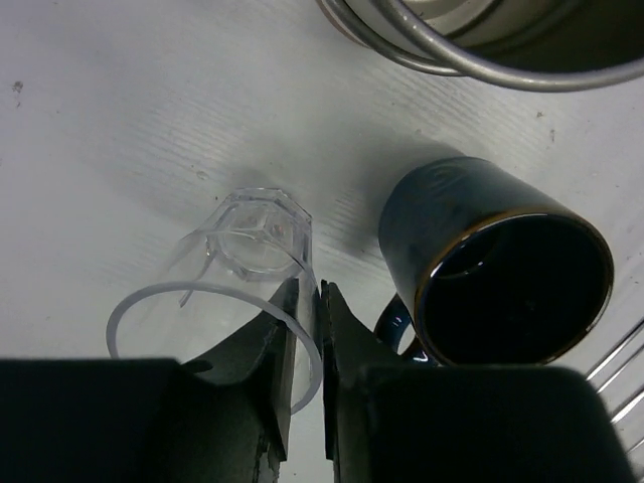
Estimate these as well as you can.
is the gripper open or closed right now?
it looks nearly closed, with its fingers close together around the side of the clear cup.
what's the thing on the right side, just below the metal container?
it's a dark blue mug with a brown rim, tipped toward the camera.
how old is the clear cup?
can't tell from a photo
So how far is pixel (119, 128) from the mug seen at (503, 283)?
Roughly 17.9 cm in a straight line.
